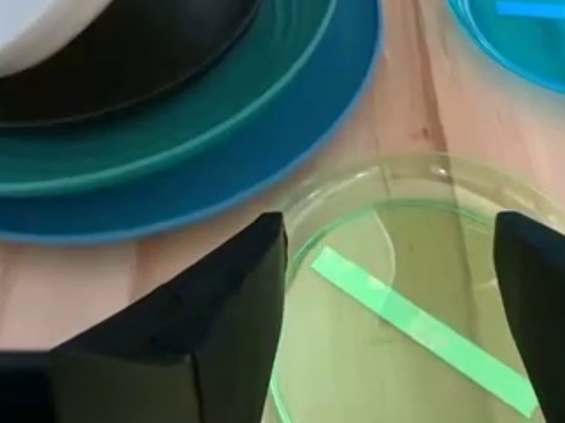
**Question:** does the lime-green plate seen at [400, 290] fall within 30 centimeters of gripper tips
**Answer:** yes

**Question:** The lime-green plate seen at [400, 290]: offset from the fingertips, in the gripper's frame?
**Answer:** right 1.1 centimeters, down 8.3 centimeters and forward 9.7 centimeters

